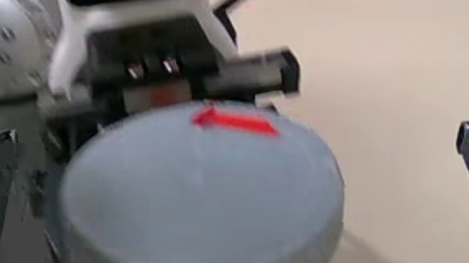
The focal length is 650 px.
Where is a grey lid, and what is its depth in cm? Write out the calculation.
Pixel: (193, 221)
Endpoints: (61, 211), (341, 211)
Size in the image = 341 - 61 = 280 px
True size: about 4.7 cm
Distance from the camera = focal length * true size / size in the image = 650 * 4.7 / 280 = 10.9 cm
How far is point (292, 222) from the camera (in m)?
0.10
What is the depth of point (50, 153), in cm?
19.5
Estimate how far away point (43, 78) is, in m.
0.29
